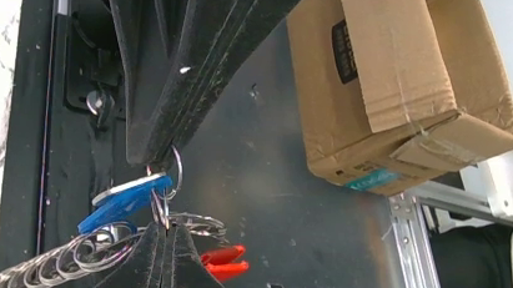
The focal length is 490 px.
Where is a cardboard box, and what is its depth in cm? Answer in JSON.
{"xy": [406, 102], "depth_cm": 50.5}
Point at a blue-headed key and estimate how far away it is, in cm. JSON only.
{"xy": [120, 202], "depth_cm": 16.0}
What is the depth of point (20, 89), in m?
0.457
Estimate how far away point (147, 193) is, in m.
0.157
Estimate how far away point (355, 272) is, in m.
0.623
